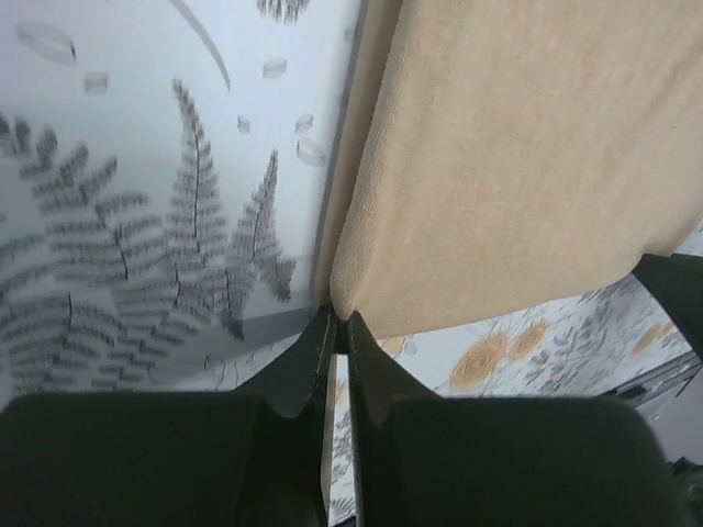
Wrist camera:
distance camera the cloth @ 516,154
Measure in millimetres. 149 mm
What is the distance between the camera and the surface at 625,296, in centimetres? 30.3 cm
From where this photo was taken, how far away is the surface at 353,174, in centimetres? 12.5 cm
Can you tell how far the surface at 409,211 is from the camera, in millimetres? 139 mm
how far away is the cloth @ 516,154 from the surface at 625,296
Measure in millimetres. 217 mm
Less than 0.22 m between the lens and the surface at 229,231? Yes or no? yes
